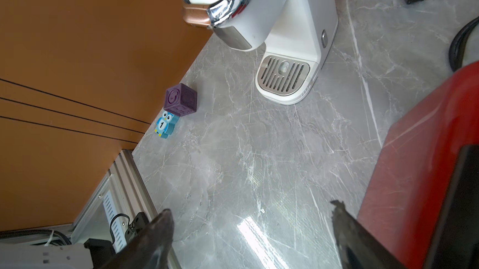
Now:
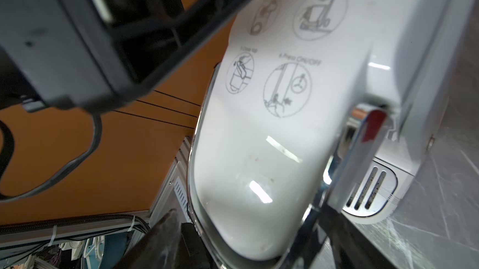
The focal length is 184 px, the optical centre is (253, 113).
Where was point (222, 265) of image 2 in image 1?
moved
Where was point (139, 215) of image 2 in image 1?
[60, 229]
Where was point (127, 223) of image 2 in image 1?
[43, 239]
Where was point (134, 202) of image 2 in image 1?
[56, 216]
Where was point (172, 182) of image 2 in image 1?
[101, 195]
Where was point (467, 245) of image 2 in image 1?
[303, 253]
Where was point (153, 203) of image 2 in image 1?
[79, 216]
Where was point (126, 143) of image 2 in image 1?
[51, 155]
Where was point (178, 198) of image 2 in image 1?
[106, 212]
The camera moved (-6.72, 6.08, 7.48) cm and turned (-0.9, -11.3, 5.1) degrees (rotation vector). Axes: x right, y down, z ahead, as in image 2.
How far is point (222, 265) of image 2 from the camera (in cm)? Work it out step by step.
Same point in image 1: it moved, so can't triangulate
Estimated depth ≈ 10.1 cm
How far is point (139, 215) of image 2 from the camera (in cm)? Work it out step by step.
Same point in image 1: (60, 229)
Lens distortion: small, but non-square pixels can throw off triangulation
Estimated depth ≈ 58.5 cm
